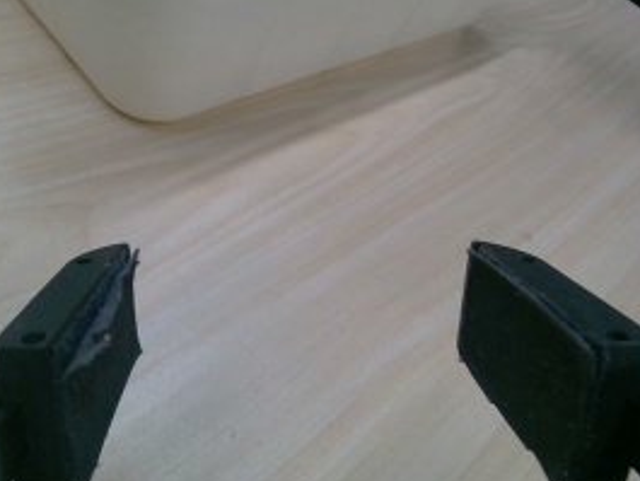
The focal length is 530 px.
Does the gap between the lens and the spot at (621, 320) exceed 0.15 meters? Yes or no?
no

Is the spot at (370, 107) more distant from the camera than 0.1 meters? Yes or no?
yes

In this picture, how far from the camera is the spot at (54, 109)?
The spot at (54, 109) is at a depth of 0.197 meters.

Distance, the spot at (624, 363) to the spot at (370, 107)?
The vector from the spot at (624, 363) to the spot at (370, 107) has a length of 0.224 meters.

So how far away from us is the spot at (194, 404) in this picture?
The spot at (194, 404) has a depth from the camera of 0.157 meters.

